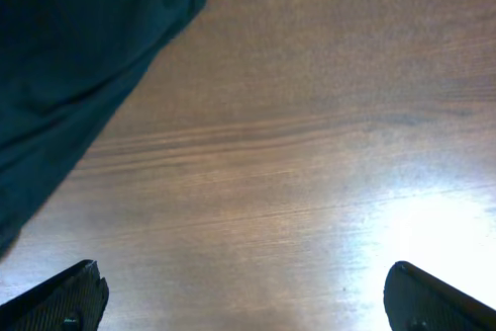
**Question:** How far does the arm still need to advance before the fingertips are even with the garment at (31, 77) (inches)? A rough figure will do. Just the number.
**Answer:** 11

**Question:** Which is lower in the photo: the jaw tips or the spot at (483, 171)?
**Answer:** the jaw tips

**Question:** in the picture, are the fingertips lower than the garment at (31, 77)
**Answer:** yes

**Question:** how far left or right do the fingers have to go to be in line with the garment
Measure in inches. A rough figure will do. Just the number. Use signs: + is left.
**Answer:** 9

